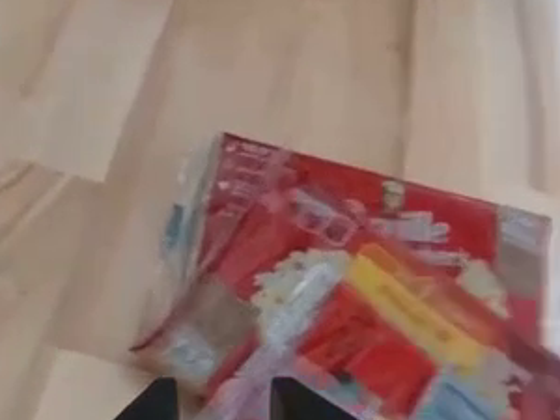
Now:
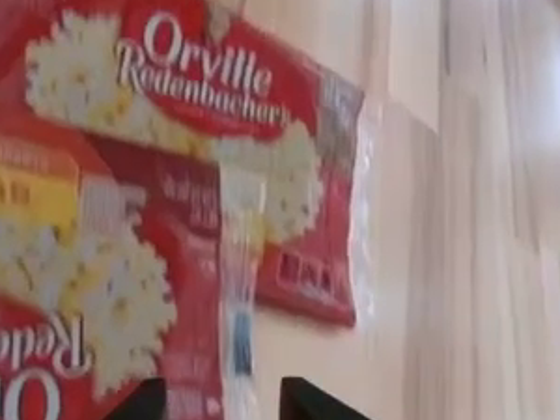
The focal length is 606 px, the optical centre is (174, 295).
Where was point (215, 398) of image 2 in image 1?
out of view
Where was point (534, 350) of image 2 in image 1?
out of view
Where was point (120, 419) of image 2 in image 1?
on the gripper
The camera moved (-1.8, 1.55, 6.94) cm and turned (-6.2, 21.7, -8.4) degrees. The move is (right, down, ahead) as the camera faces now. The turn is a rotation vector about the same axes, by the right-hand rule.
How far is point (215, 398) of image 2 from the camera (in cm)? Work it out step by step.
Match in image 1: out of view, so can't triangulate
Depth by eye ≈ 17.3 cm
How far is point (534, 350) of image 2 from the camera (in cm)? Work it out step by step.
Match in image 1: out of view, so can't triangulate
Depth by eye ≈ 31.7 cm
